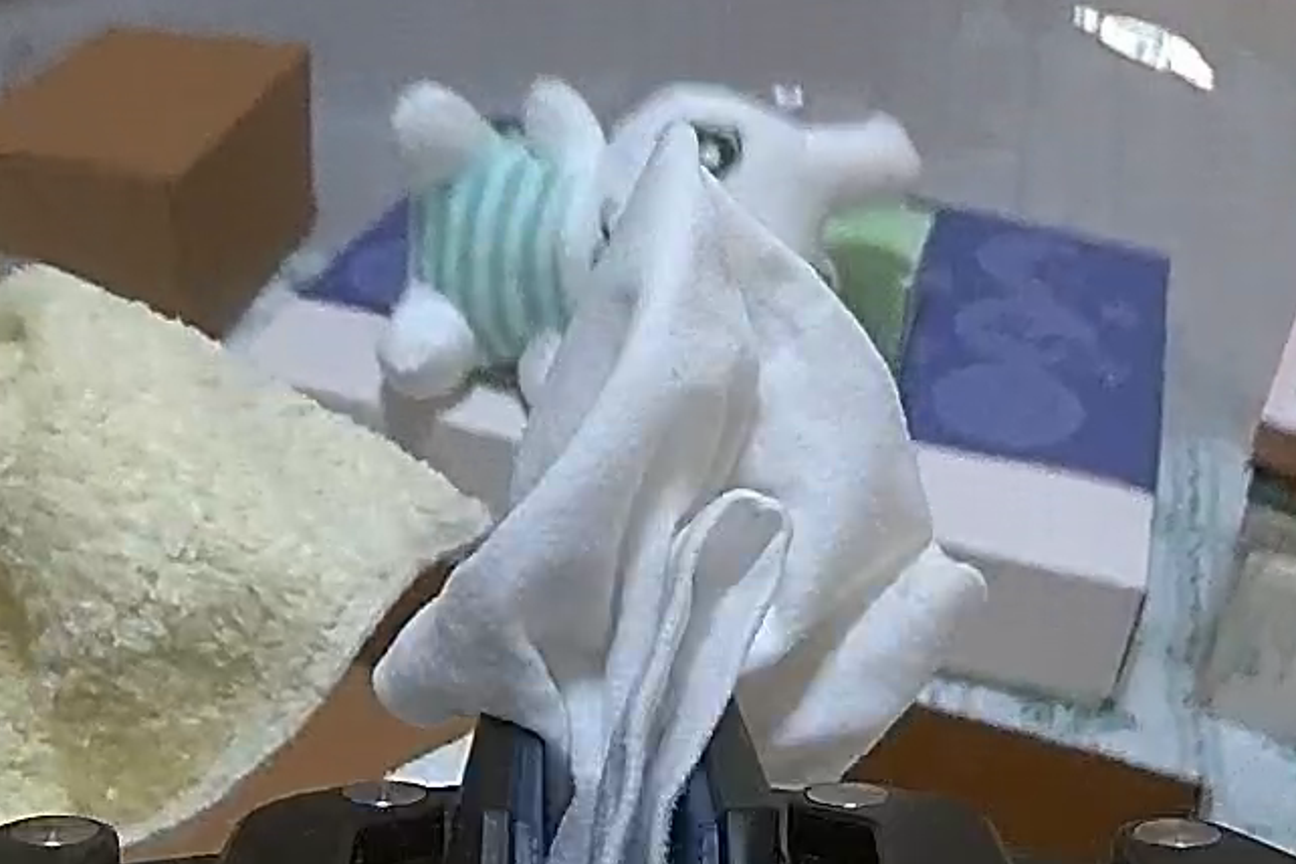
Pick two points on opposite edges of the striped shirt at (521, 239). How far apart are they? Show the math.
Actual size ≈ 5.8 cm
Edges: (445, 296), (568, 205)
Size in pixels = √((568 - 445)² + (296 - 205)²) = 153 px
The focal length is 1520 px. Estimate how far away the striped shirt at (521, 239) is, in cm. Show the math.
Depth = focal length × actual size / size in pixels = 1520 × 5.8 / 153 = 57.6 cm
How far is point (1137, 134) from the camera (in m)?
0.964
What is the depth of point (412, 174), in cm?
55.4
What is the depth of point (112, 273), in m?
0.653
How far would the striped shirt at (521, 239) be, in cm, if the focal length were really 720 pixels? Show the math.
Depth = focal length × actual size / size in pixels = 720 × 5.8 / 153 = 27.3 cm
